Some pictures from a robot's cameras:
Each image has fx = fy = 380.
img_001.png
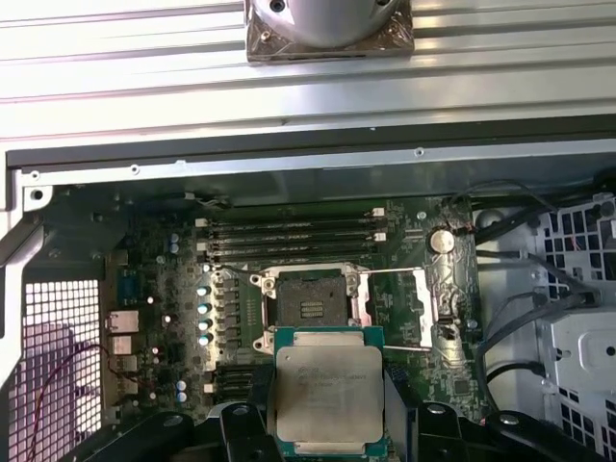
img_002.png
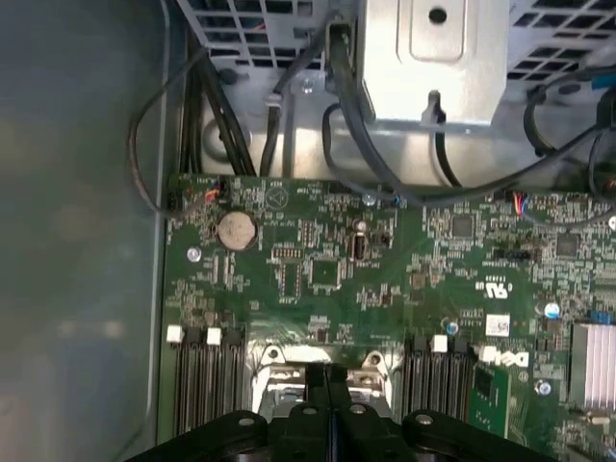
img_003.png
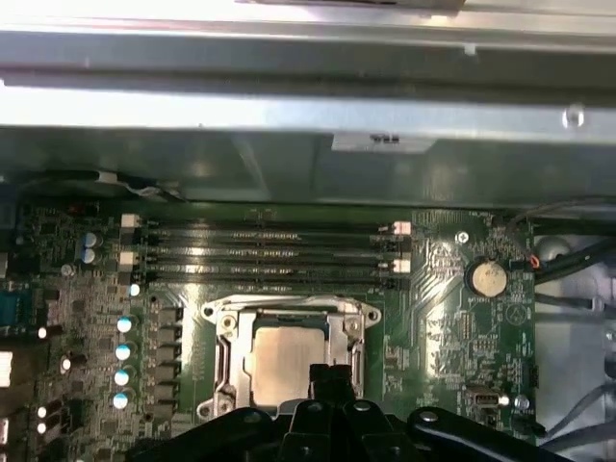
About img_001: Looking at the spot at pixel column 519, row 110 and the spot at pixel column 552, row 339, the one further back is the spot at pixel column 519, row 110.
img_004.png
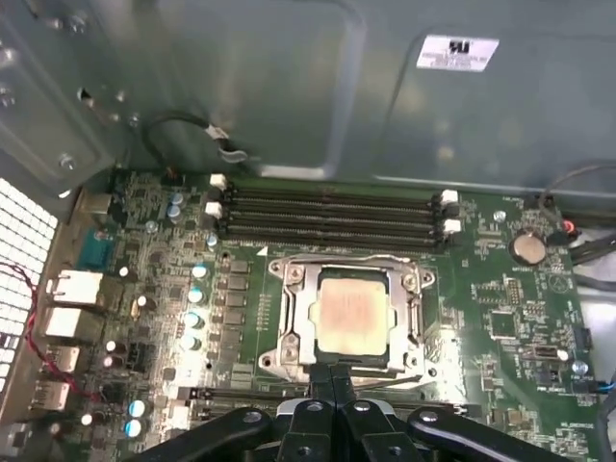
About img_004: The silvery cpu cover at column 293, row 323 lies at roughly 0.219 m from the camera.
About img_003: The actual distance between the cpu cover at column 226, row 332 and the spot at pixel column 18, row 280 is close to 0.123 m.
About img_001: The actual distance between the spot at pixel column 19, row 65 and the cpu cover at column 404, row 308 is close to 0.421 m.
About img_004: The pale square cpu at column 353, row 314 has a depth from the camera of 0.219 m.
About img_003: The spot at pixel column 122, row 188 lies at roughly 0.199 m from the camera.
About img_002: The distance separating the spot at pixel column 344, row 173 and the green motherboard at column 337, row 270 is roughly 0.056 m.
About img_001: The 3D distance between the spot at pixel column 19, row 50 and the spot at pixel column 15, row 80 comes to 0.029 m.
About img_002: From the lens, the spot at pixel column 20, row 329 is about 0.106 m away.
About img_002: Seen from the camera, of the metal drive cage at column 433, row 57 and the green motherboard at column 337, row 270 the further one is the green motherboard.
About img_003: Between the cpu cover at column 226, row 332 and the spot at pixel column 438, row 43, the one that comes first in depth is the spot at pixel column 438, row 43.
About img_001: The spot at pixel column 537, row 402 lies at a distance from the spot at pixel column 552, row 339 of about 0.127 m.
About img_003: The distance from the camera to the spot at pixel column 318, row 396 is 0.129 m.
